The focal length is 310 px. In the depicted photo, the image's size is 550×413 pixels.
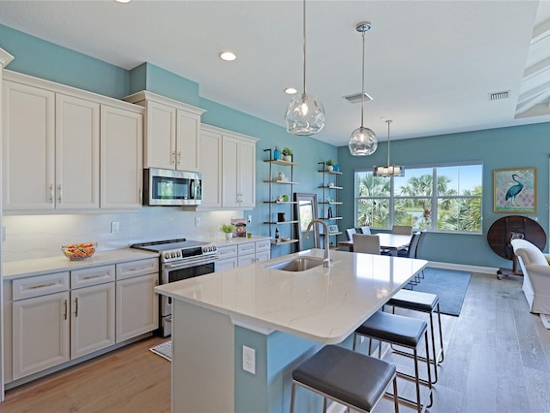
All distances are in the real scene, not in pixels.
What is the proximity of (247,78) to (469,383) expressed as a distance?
3675 mm

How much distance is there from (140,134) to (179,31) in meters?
1.13

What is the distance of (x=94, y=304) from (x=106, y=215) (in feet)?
3.22

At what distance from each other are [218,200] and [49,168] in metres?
2.03

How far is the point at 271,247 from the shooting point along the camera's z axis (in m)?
5.61

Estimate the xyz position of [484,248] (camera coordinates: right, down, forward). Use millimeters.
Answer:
(4204, 845, 6319)

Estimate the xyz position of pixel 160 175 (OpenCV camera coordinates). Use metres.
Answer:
(-1.26, -0.33, 3.39)

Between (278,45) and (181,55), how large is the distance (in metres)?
1.00

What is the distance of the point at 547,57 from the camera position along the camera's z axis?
12.5ft

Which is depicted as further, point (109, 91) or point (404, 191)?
point (404, 191)

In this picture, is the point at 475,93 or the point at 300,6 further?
the point at 475,93

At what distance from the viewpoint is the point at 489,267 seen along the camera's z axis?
627 centimetres

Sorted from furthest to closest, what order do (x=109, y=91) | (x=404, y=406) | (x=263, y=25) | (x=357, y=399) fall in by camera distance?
(x=109, y=91)
(x=263, y=25)
(x=404, y=406)
(x=357, y=399)

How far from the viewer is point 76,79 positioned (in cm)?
305

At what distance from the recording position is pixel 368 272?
89.1 inches

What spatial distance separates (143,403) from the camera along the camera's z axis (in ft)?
7.17

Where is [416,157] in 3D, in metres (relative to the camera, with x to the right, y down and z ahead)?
(3.18, -1.10, 7.05)

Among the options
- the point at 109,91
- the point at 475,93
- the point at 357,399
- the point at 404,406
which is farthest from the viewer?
the point at 475,93

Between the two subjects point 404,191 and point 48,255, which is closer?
point 48,255

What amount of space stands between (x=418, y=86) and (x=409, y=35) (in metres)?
1.40

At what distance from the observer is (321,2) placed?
2.31 m

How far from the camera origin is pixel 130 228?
3.50 m

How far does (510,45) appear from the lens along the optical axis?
2.98 meters
